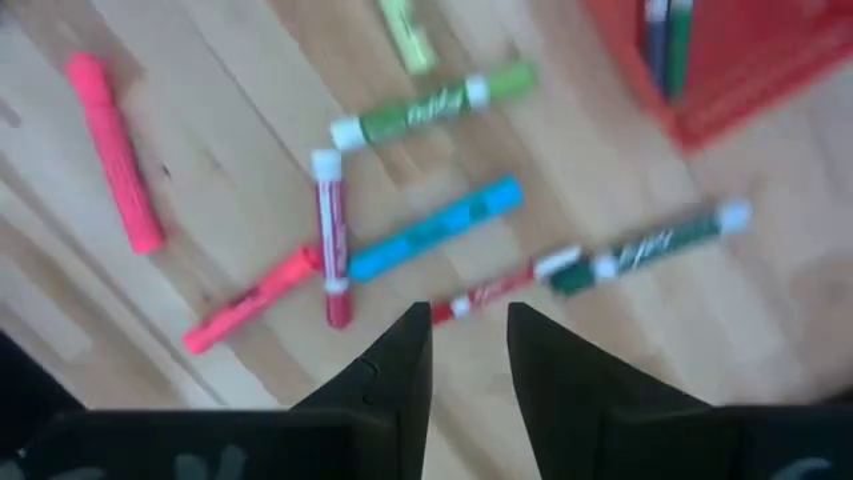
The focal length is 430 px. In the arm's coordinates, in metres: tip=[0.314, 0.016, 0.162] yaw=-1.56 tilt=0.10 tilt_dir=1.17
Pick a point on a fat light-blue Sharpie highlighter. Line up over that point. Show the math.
Fat light-blue Sharpie highlighter: pixel (493, 200)
Going straight down, the gripper lands at: (469, 185)
Gap right in the picture ≈ 0.015 m
Gap up in the picture ≈ -0.006 m
Picture right, in the arm's axes = (cos(yaw), sin(yaw)) = (cos(-1.56), sin(-1.56)) = (0.011, -1.000)
Picture up, in the arm's axes = (-sin(yaw), cos(yaw)) = (1.000, 0.011)
Move = gap right × picture right + gap up × picture up = 0.015 × (0.011, -1.000) + (-0.006) × (1.000, 0.011) = (-0.006, -0.015) m
New position = tip + move = (0.314, 0.016) + (-0.006, -0.015) = (0.308, 0.001) m
Length of the move = √((-0.006)² + (-0.015)²) = 0.016 m
Lined up before the move (within 0.02 m)? 0.016 < 0.02, so yes
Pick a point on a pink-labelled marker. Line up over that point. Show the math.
Pink-labelled marker: pixel (87, 72)
Going straight down, the gripper lands at: (469, 185)
Gap right in the picture ≈ -0.226 m
Gap up in the picture ≈ 0.067 m
Picture right, in the arm's axes = (cos(yaw), sin(yaw)) = (cos(-1.56), sin(-1.56)) = (0.011, -1.000)
Picture up, in the arm's axes = (-sin(yaw), cos(yaw)) = (1.000, 0.011)
Move = gap right × picture right + gap up × picture up = -0.226 × (0.011, -1.000) + 0.067 × (1.000, 0.011) = (0.065, 0.227) m
New position = tip + move = (0.314, 0.016) + (0.065, 0.227) = (0.379, 0.243) m
Length of the move = √(0.065² + 0.227²) = 0.236 m
Lined up before the move (within 0.02 m)? 0.236 ≥ 0.02, so no
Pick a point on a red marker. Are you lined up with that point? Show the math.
Red marker: pixel (295, 271)
Going straight down, the gripper lands at: (469, 185)
Gap right in the picture ≈ -0.113 m
Gap up in the picture ≈ -0.056 m
Picture right, in the arm's axes = (cos(yaw), sin(yaw)) = (cos(-1.56), sin(-1.56)) = (0.011, -1.000)
Picture up, in the arm's axes = (-sin(yaw), cos(yaw)) = (1.000, 0.011)
Move = gap right × picture right + gap up × picture up = -0.113 × (0.011, -1.000) + (-0.056) × (1.000, 0.011) = (-0.057, 0.112) m
New position = tip + move = (0.314, 0.016) + (-0.057, 0.112) = (0.257, 0.128) m
Length of the move = √((-0.057)² + 0.112²) = 0.126 m
Lined up (within 0.02 m)? 0.126 ≥ 0.02, so no
